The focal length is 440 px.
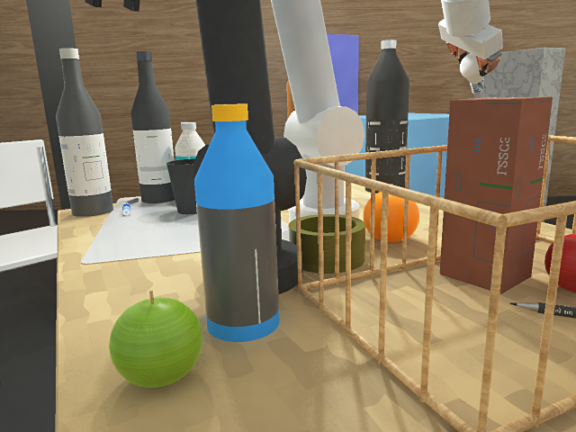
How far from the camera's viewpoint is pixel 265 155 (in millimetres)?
468

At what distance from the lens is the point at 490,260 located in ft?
1.55

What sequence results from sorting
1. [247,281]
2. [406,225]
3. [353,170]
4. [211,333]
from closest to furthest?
[247,281]
[211,333]
[406,225]
[353,170]

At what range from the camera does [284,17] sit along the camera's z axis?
619 mm

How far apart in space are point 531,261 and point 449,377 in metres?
0.23

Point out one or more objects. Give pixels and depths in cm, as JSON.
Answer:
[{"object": "bulb", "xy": [472, 74], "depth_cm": 82.7}, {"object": "bottle", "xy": [237, 232], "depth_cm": 36.8}]

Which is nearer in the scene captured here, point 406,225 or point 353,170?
point 406,225

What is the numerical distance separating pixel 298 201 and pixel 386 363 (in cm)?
18.6

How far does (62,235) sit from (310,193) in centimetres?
41.3

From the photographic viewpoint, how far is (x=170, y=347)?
0.31m

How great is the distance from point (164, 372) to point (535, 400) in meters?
0.24

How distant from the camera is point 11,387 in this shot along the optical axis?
163.5 cm

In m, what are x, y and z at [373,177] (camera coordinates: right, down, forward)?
(0.095, -0.042, 0.494)

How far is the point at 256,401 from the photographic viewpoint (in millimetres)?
317

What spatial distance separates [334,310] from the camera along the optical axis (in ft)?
1.46

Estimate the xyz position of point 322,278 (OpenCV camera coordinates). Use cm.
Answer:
(3.4, 6.1, 43.5)

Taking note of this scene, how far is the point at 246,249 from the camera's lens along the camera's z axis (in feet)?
1.23

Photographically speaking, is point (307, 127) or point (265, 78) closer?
point (265, 78)
